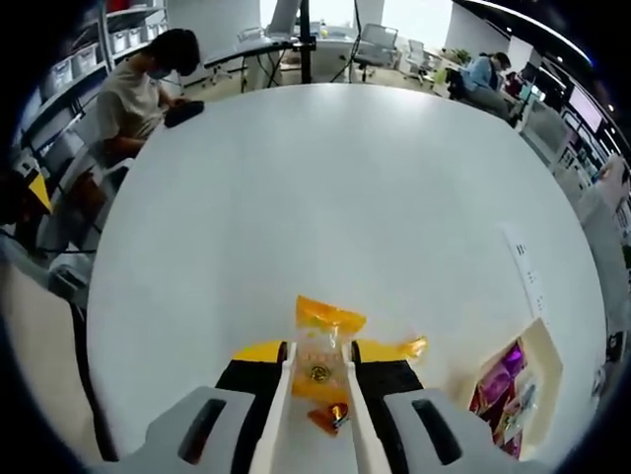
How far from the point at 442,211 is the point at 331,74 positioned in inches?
88.99

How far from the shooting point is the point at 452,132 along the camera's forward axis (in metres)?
0.314

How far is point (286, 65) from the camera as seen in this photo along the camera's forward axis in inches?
106.36

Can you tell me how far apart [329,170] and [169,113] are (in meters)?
0.403

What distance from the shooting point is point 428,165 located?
25.1cm

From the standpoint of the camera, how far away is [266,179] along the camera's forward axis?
0.742 feet

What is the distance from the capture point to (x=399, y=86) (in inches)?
92.88

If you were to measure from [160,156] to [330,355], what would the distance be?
391 millimetres

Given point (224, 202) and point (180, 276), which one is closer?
point (180, 276)

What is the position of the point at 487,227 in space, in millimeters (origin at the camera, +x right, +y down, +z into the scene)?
(215, -20, 203)

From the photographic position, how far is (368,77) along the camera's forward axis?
2.449 metres

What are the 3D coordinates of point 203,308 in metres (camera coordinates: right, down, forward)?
(-0.100, 0.056, 0.154)

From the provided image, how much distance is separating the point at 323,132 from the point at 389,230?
180 millimetres

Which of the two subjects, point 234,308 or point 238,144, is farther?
point 238,144

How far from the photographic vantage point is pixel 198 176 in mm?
233

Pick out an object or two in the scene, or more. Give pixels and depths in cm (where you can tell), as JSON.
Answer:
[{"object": "beige open container", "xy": [537, 360]}, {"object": "orange-yellow snack packet", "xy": [323, 336], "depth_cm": 12.4}, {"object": "flat white strip", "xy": [525, 265]}, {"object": "white table", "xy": [325, 188], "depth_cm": 22.0}]

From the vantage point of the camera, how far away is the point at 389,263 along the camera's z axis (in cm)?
17.9

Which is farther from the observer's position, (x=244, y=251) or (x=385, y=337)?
(x=244, y=251)
